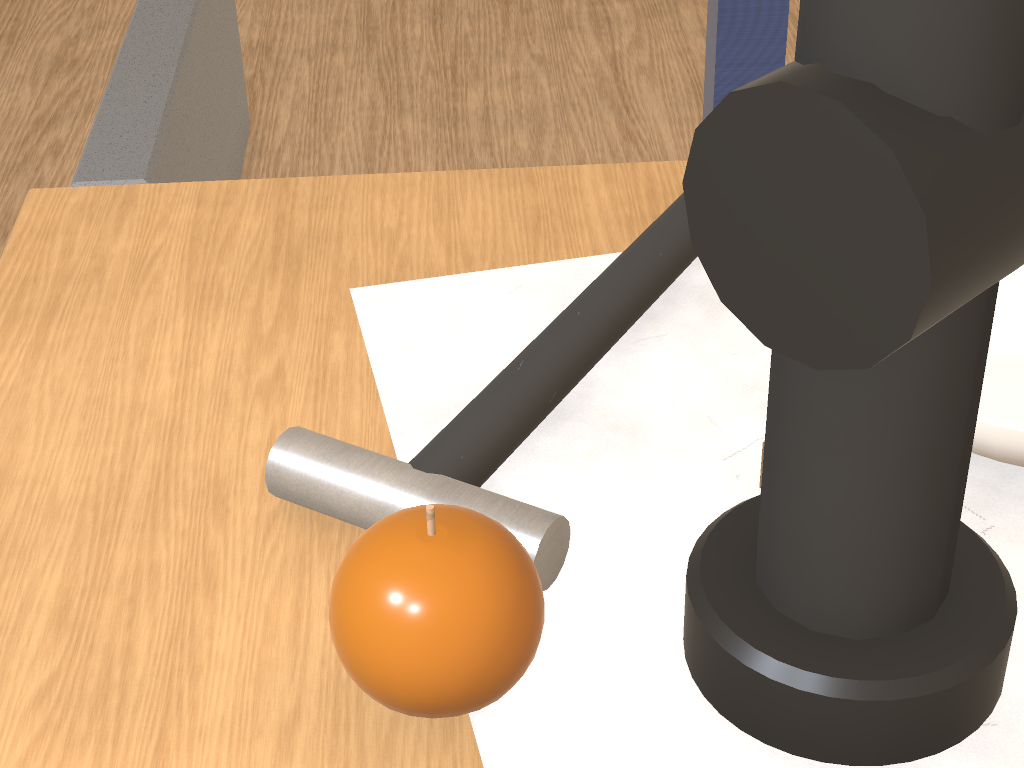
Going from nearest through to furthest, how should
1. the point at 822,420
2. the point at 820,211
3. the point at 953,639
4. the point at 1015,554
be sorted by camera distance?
the point at 820,211, the point at 822,420, the point at 953,639, the point at 1015,554

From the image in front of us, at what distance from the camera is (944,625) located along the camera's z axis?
0.50 meters

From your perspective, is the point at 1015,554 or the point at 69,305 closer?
the point at 1015,554

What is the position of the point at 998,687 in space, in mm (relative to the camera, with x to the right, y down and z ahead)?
(148, 92, 509)

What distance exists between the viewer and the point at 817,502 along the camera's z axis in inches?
18.65

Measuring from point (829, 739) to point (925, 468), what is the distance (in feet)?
0.29

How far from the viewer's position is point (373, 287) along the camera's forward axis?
73.6 cm

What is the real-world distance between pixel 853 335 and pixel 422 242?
1.232ft

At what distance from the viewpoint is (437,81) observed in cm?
247.2

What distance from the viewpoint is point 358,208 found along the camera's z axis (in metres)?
0.80

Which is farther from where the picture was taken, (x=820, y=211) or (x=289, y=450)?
(x=289, y=450)

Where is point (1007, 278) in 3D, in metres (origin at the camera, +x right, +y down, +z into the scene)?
(0.204, -0.043, 0.689)

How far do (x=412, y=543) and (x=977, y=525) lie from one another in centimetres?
21.6

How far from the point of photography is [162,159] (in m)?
1.64

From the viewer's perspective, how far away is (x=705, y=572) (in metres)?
0.52

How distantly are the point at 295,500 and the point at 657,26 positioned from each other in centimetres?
213.3

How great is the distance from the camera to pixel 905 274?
1.309 feet

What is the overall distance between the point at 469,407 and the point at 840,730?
19.4cm

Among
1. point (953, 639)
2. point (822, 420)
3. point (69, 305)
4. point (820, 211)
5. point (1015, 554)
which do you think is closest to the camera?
point (820, 211)

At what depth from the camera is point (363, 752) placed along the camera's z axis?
20.10 inches

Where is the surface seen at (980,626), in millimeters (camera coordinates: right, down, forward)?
(140, 72, 499)

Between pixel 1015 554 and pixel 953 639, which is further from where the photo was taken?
pixel 1015 554

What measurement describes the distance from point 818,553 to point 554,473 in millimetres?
159
